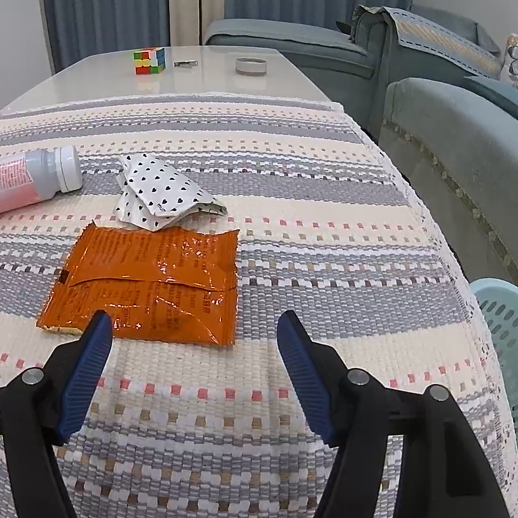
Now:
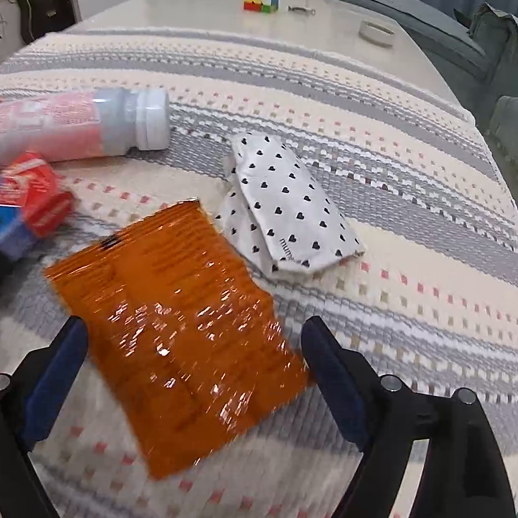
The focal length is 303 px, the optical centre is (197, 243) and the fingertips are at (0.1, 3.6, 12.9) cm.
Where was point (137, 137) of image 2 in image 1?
[59, 183]
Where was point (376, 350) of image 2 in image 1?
[250, 265]
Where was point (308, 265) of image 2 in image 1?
[175, 210]
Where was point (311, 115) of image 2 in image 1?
[184, 140]
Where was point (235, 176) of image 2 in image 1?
[126, 182]
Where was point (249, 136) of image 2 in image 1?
[131, 157]
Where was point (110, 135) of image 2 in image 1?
[41, 186]
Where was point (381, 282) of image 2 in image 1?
[246, 225]
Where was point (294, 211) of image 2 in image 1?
[164, 187]
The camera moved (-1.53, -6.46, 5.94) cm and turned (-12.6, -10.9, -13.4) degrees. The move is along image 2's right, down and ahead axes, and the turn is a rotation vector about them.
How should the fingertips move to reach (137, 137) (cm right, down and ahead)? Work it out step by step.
In image 1: (59, 183)
Lens distortion: too large to triangulate
Depth by eye ≈ 16.1 cm
Right of the camera ≈ -3.4 cm
Down from the camera ≈ -6.0 cm
Offset = (right, down, depth) - fingertips = (-3.4, -6.0, 16.1) - (0.1, 3.6, 12.9) = (-3.5, -9.6, 3.2) cm
Between the fingers? no
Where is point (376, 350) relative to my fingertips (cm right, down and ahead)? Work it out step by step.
In image 1: (250, 265)
Lens distortion: too large to triangulate
Depth by eye ≈ 11.7 cm
Right of the camera ≈ 8.4 cm
Down from the camera ≈ 5.0 cm
Offset = (right, down, depth) - fingertips = (8.4, 5.0, 11.7) - (0.1, 3.6, 12.9) = (8.3, 1.4, -1.2) cm
Between the fingers? no
